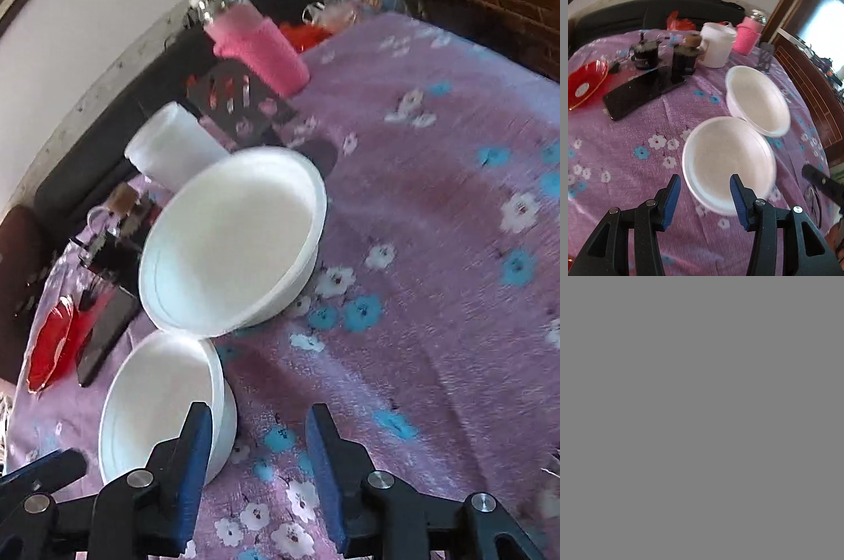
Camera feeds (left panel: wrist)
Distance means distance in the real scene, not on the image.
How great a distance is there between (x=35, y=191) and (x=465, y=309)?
6.854 feet

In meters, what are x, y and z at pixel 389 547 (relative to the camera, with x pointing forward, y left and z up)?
(0.051, -0.023, -0.051)

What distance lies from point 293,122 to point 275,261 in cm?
20.9

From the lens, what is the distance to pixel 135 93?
3.966 ft

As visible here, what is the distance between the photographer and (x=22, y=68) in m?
1.094

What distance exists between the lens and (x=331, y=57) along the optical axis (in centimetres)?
41.6

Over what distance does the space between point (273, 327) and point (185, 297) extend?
7.1cm

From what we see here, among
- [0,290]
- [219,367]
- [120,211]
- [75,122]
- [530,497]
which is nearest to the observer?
[530,497]

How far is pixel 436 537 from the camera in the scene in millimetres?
59

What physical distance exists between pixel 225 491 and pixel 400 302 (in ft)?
0.527

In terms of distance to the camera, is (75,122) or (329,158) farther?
(75,122)

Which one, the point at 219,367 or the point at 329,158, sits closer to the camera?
the point at 219,367

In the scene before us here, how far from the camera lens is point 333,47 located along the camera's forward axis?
43.3cm

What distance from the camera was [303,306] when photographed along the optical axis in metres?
0.236

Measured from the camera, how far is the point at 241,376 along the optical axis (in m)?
0.226

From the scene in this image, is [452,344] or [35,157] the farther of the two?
[35,157]

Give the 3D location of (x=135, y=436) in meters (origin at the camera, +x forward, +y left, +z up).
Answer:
(0.230, 0.109, -0.117)

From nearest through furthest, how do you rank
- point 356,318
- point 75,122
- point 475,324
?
point 475,324 < point 356,318 < point 75,122

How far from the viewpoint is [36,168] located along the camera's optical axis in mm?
1488

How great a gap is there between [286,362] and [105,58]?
167.8 cm

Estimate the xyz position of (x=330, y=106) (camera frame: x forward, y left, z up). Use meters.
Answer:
(0.344, -0.056, 0.189)

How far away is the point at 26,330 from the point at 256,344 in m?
1.545

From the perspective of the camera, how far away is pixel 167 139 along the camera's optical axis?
32.6cm
